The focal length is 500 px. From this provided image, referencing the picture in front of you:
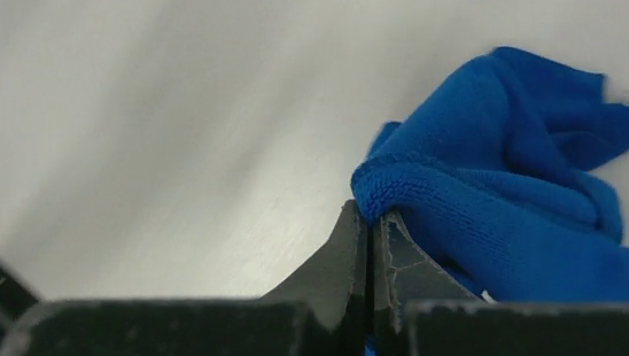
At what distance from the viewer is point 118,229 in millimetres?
459

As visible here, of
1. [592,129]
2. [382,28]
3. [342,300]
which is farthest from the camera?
[382,28]

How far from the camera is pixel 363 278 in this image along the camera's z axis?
0.09m

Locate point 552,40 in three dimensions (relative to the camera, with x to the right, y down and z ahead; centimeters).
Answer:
(19.4, -11.2, 37.8)

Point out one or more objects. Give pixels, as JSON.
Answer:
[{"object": "blue towel", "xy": [513, 199]}]

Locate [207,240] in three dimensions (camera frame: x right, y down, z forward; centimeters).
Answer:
(-8.9, 5.2, 43.6)

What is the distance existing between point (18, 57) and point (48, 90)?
49mm

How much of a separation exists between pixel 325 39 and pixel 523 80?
0.17m

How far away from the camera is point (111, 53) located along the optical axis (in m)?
0.48

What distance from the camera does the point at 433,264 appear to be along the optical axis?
0.305ft

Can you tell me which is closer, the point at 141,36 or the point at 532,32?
the point at 532,32

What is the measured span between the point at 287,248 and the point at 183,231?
3.71 inches

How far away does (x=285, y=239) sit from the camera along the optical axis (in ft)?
1.37

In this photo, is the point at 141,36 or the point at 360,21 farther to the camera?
the point at 141,36

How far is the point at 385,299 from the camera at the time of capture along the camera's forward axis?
0.257 feet

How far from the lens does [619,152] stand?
1.154ft

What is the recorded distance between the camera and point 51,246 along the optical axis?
47.4 centimetres

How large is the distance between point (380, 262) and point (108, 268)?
412 millimetres
